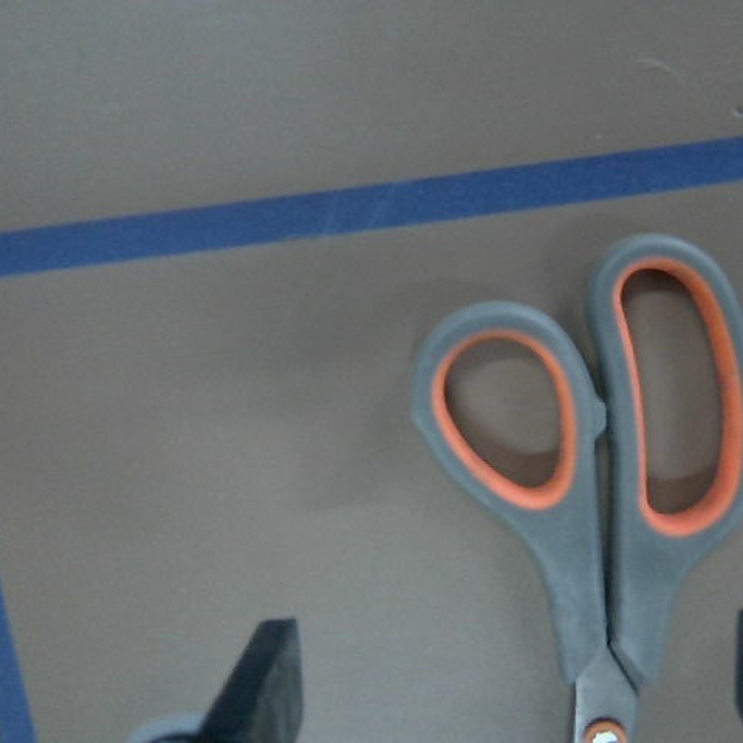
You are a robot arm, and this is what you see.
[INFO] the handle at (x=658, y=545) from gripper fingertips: 4 cm.
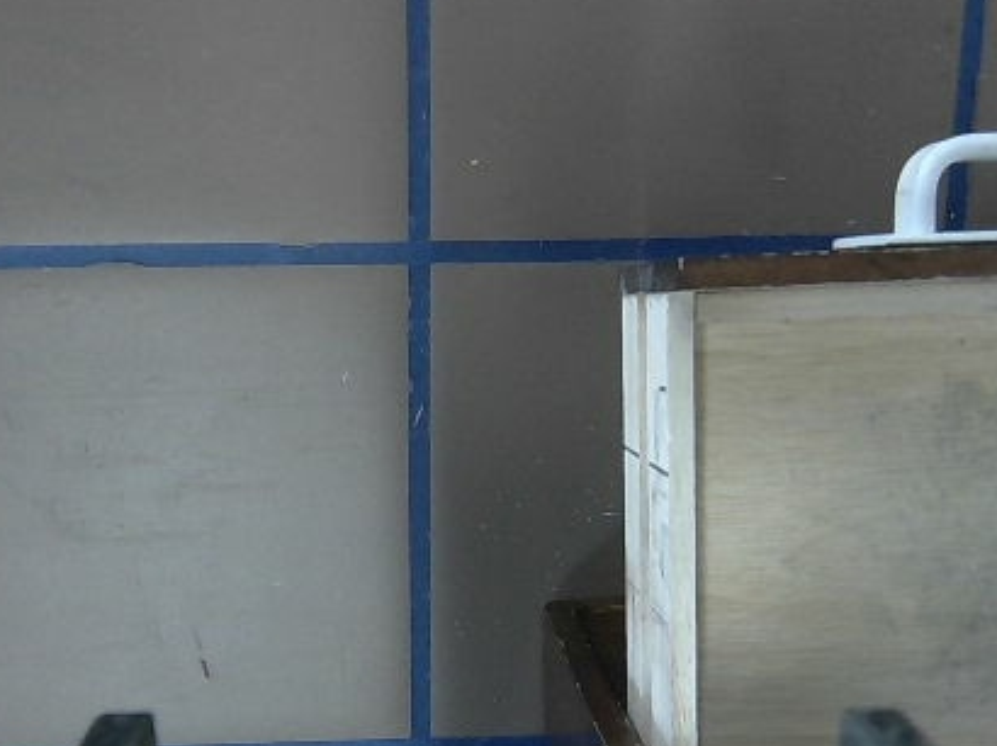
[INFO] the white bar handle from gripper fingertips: 27 cm.
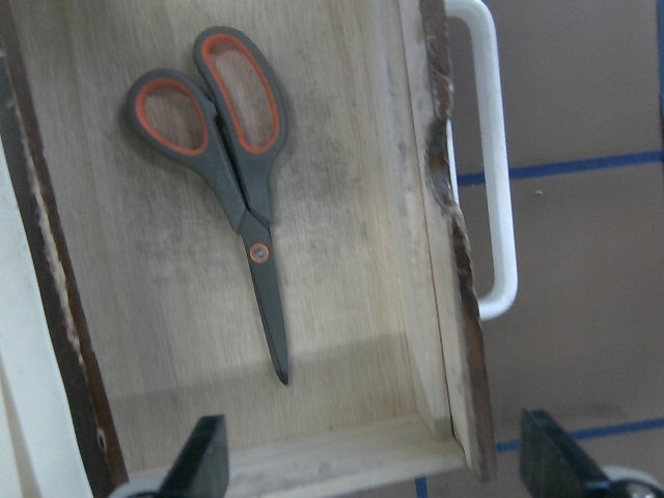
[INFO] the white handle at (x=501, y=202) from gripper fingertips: 14 cm.
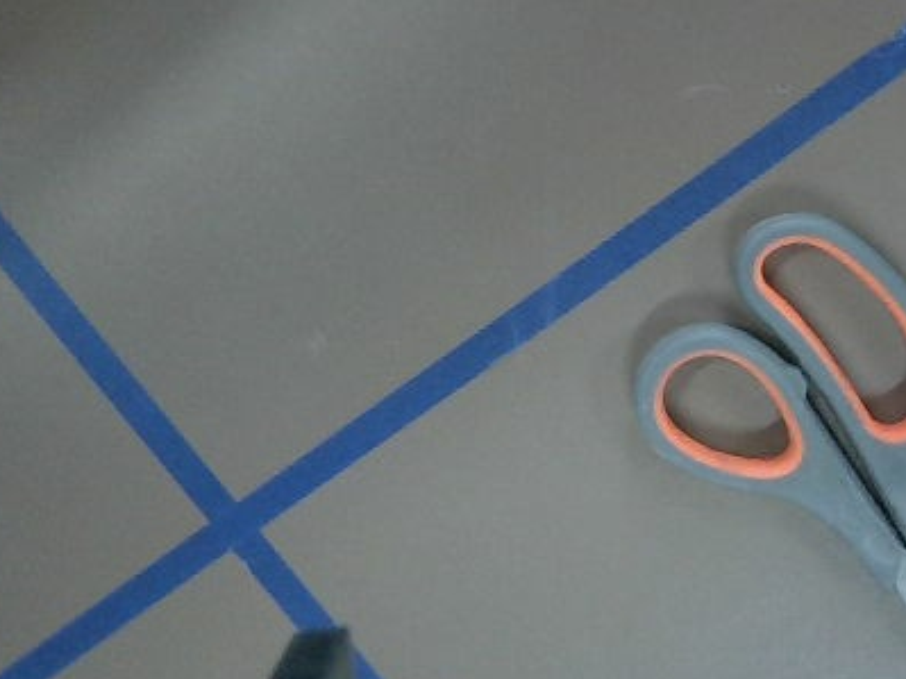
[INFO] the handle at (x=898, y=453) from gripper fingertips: 14 cm.
